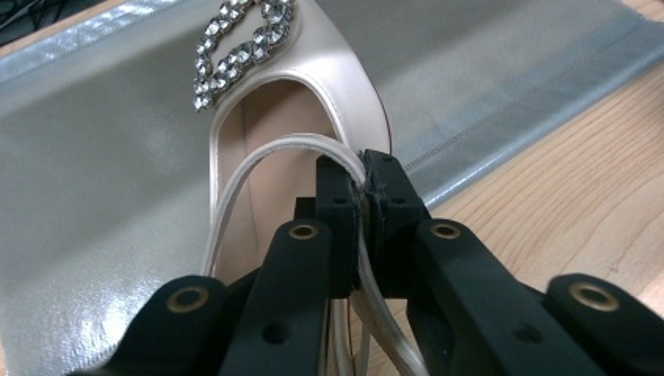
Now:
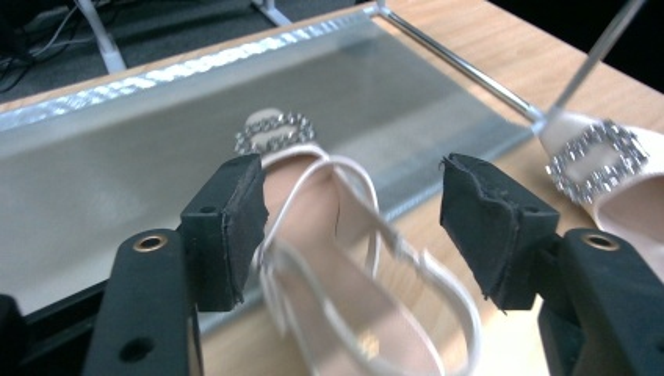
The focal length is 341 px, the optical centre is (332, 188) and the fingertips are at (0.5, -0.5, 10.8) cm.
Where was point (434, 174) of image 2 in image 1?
[532, 111]
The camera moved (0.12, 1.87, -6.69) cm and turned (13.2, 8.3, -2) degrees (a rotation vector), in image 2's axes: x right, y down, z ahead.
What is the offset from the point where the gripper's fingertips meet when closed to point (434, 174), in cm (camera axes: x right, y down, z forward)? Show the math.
Match in image 1: (532, 111)
Lens distortion: small
With the camera's turn undone = (532, 111) rotated by (-13.2, -8.3, 2) degrees = (468, 199)
Disparity in x = 468 - 434 = 34 px
Pixels from centre = 468 - 332 = 136 px
Depth = (focal length · move right - pixels from centre · move ahead) / disparity = (341 · 0.12 - 136 · (-6.69)) / 34 = (40.92 - (-909.84)) / 34 = 950.76 / 34 = 28.0 cm
Right of the camera = (x - centre x) · depth / focal length = (434 - 332) · 28.0 / 341 = 8.4 cm
Down from the camera = (y - centre y) · depth / focal length = (174 - 188) · 28.0 / 341 = -1.1 cm
Offset = (right, down, depth) - fingertips = (8.4, -1.1, 28.0) - (0.5, -0.5, 10.8) = (7.9, -0.6, 17.2) cm
Is that point where the fingertips would close? no
